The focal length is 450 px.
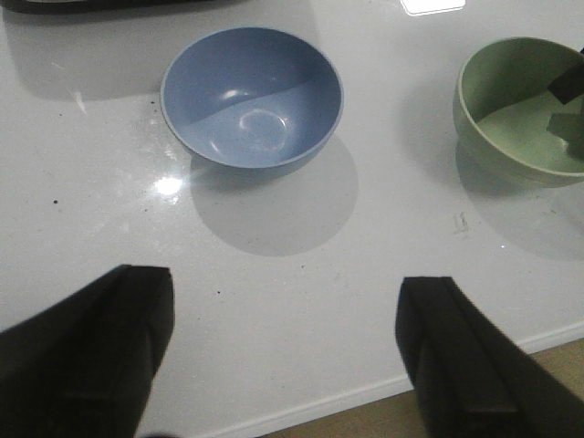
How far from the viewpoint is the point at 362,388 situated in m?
0.293

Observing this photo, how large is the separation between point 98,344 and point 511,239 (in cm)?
33.7

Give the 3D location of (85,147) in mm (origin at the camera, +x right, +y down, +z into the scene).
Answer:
(-168, -42, 366)

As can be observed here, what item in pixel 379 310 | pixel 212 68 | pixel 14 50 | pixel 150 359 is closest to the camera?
pixel 150 359

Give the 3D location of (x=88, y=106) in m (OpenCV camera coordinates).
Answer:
(-0.174, -0.079, 0.385)

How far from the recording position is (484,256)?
342 mm

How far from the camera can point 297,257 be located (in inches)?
13.07

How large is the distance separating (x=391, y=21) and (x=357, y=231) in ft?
0.792

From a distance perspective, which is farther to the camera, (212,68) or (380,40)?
(380,40)

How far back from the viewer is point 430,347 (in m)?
0.087

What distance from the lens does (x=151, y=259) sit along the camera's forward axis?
0.324m

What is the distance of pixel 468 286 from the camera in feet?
1.084

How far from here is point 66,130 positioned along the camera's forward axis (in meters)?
0.372

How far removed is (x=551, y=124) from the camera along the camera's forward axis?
1.279 feet

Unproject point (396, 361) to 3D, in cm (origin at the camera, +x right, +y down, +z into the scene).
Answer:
(7.0, 10.9, 30.2)

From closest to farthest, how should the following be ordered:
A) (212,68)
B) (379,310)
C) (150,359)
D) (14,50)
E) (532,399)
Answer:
1. (532,399)
2. (150,359)
3. (379,310)
4. (212,68)
5. (14,50)

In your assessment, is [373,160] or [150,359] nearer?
[150,359]

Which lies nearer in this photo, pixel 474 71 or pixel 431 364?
pixel 431 364

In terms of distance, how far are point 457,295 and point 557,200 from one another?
0.325 meters

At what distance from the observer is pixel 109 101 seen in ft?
1.278

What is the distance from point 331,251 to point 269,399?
11.0cm

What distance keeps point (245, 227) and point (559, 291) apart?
23.8 centimetres

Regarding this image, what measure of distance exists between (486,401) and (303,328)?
9.63 inches
